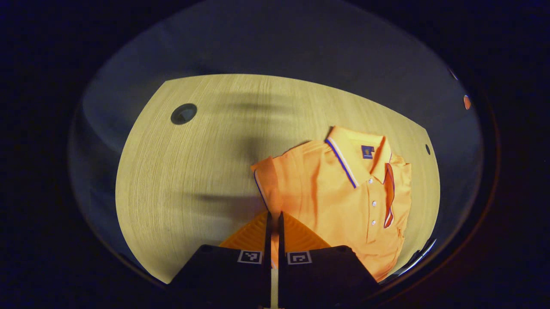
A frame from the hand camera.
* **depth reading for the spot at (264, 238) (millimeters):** 90
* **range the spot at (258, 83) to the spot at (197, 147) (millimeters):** 189
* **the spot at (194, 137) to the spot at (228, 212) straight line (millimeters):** 141
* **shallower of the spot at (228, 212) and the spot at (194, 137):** spot at (228, 212)
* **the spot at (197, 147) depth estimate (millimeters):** 185
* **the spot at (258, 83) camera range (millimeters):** 247
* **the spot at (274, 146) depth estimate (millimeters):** 203
